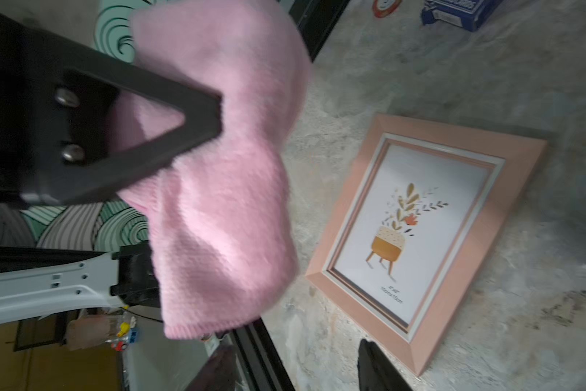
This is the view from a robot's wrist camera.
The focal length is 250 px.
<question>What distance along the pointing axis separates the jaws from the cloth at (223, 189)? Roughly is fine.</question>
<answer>approximately 2 centimeters</answer>
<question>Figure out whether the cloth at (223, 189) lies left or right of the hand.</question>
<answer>left</answer>
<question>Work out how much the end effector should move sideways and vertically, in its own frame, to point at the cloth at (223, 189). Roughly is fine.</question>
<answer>2 centimeters left / 6 centimeters up</answer>
